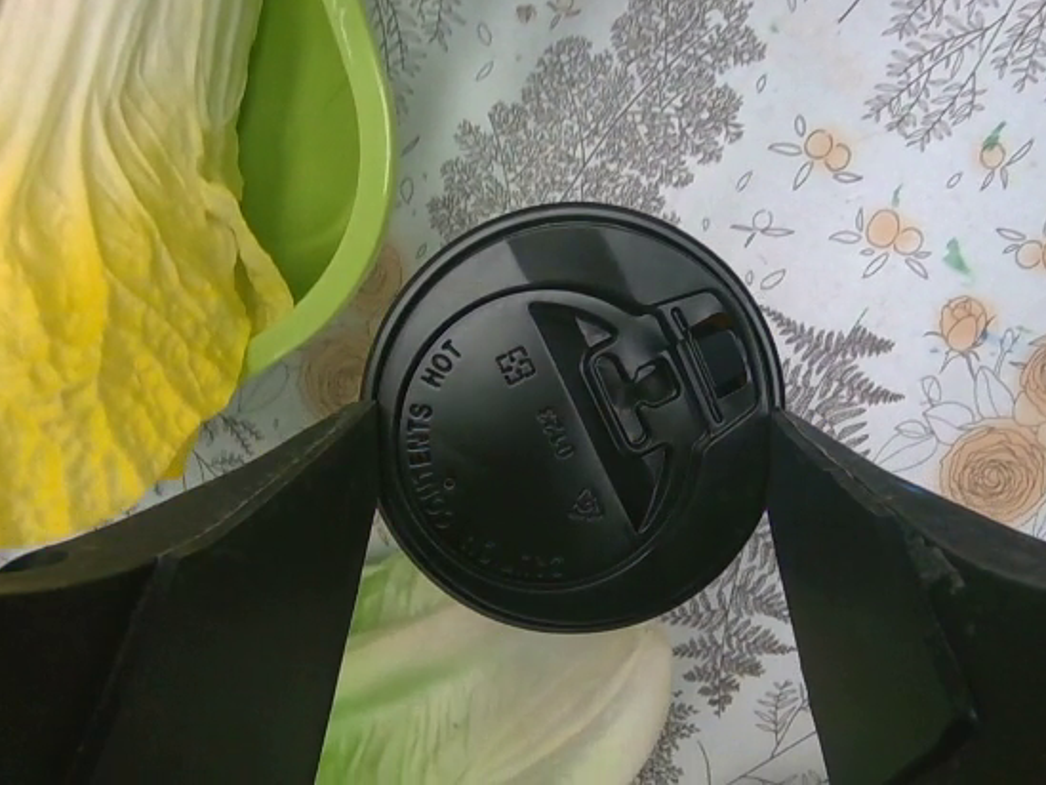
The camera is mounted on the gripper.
**Let me know whether the black lid exceeds 0.04 metres in width. (yes/no)**
yes

